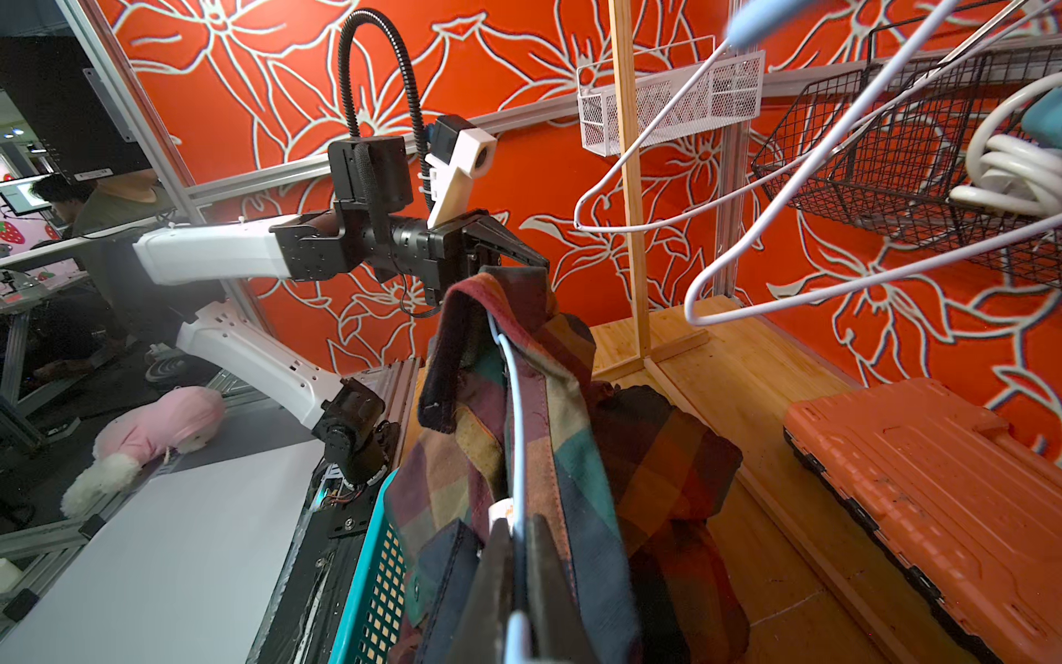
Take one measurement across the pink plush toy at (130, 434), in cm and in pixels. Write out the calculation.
Real size: about 10.0 cm
Endpoints: (120, 415), (146, 462)
Apparent size = sqrt((146 - 120)^2 + (462 - 415)^2) = 54 px
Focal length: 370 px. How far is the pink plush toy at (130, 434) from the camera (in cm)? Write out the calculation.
Depth = focal length * real size / apparent size = 370 * 10.0 / 54 = 68.5 cm
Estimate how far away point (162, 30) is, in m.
0.58
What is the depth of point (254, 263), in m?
0.41
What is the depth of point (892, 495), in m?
0.36
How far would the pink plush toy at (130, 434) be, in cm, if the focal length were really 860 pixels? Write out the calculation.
Depth = focal length * real size / apparent size = 860 * 10.0 / 54 = 159.3 cm
